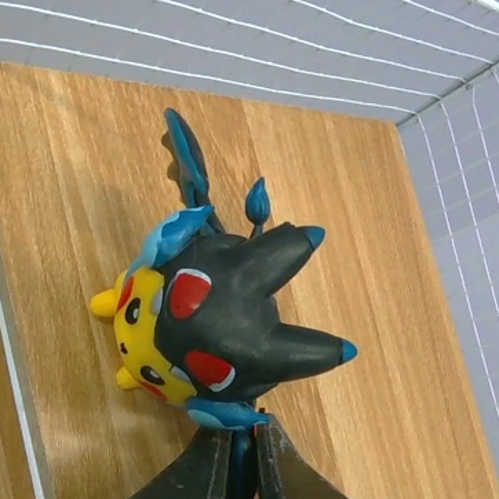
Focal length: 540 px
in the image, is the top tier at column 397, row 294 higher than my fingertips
Yes.

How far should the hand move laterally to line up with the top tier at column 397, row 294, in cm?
6.6cm right to line up with the top tier at column 397, row 294.

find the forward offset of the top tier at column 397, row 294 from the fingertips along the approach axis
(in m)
Around 0.075m forward.

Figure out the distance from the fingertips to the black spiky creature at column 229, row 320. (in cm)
About 5.1cm.

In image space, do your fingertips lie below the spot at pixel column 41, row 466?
No.

